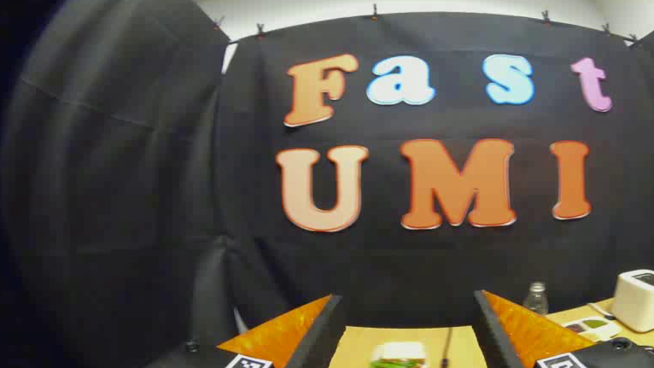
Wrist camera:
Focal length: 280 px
Prompt: distance from camera to point (387, 133), in cm? Format: JSON
Response: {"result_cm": 85.9}

Prompt: Can you see whether point (246, 154) or point (392, 315) is farther from the camera? Format: JSON
Response: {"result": "point (246, 154)"}

Prompt: What depth does the camera see point (213, 326) at, in cm? Format: JSON
Response: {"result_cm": 76.4}

Prompt: Please estimate how far point (392, 315) lies from point (387, 133). Measure in cm. Format: JSON
Response: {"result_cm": 69.6}

Prompt: Checking: how far is point (521, 61) from my camera right now, in cm? Format: JSON
Response: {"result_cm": 73.5}

Prompt: Can you tell how far point (557, 111) is from the camera, in cm? Format: JSON
Response: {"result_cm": 68.0}

